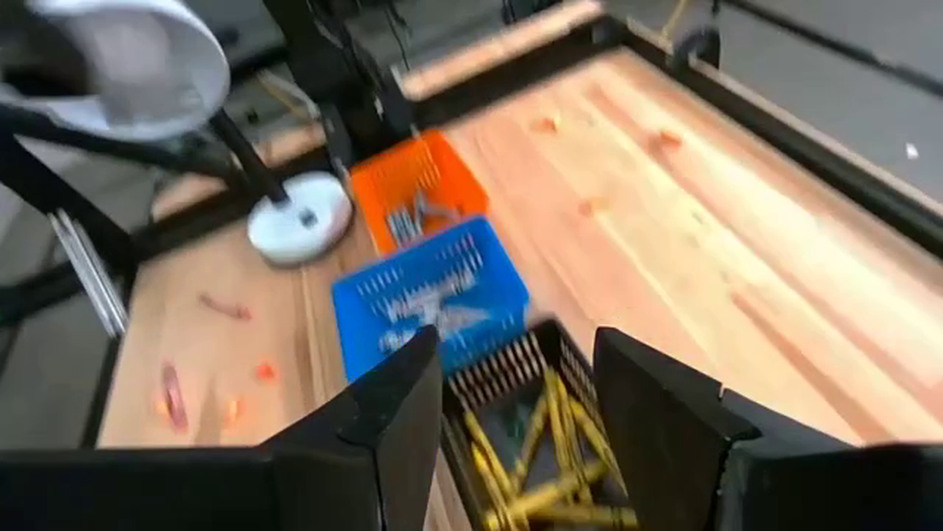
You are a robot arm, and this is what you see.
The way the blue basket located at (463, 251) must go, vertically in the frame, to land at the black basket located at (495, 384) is down.
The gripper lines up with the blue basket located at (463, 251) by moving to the left.
